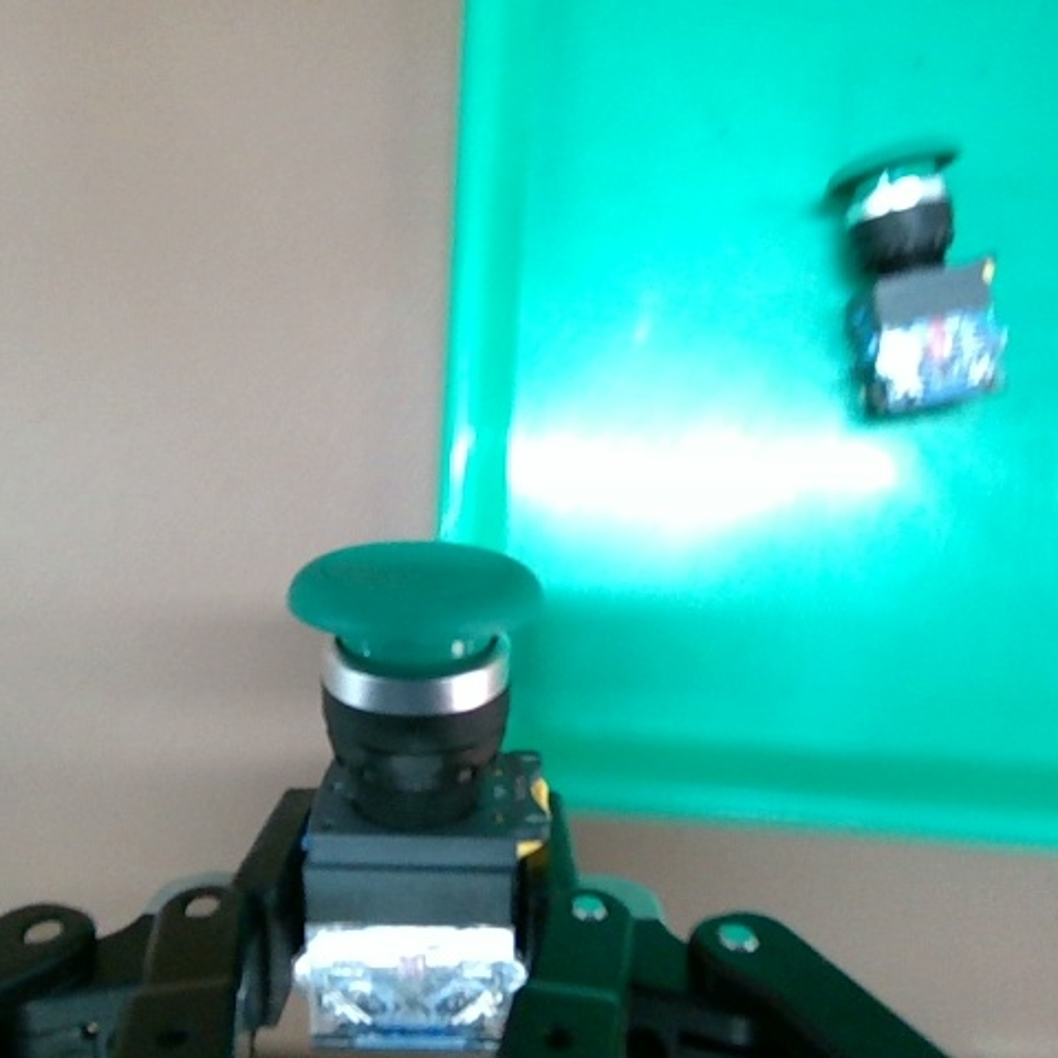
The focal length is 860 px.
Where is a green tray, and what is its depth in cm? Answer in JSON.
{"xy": [825, 618], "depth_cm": 28.1}
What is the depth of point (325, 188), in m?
0.302
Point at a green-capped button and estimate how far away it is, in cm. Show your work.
Location: (415, 607)
Edges: (292, 609), (536, 609)
Size in pixels = 536 - 292 = 244 px
True size ~ 3.7 cm
Distance = focal length * true size / size in pixels = 860 * 3.7 / 244 = 13.0 cm
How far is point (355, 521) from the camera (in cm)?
29.9
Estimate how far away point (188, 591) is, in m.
0.306
